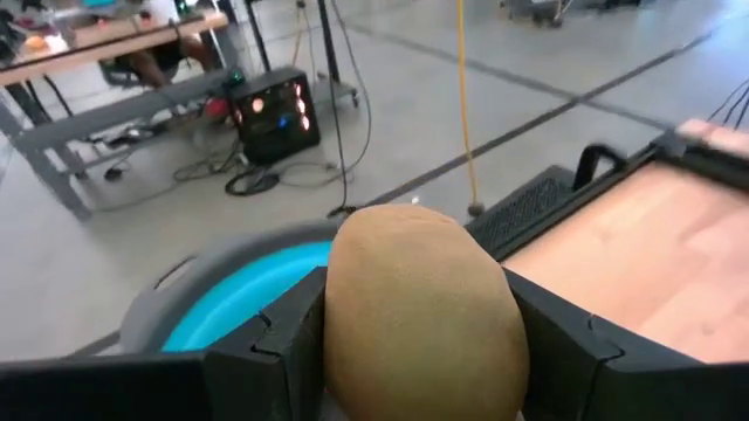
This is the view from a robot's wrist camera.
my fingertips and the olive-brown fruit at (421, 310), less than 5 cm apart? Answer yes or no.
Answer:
yes
